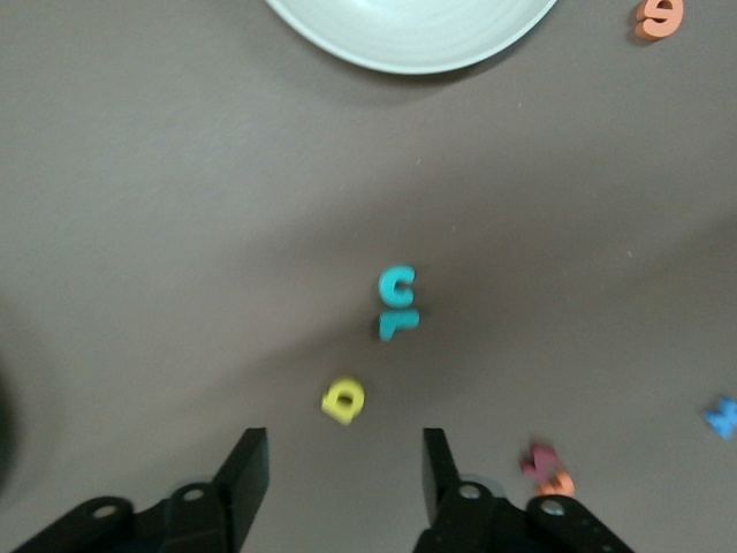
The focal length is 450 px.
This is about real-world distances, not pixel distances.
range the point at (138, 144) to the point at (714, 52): 360 mm.
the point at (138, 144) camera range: 256 mm.
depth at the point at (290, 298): 287 mm.
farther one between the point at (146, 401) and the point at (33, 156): The point at (146, 401).
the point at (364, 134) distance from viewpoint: 270 mm.
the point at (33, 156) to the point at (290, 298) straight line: 166 mm.
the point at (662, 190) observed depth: 300 mm.
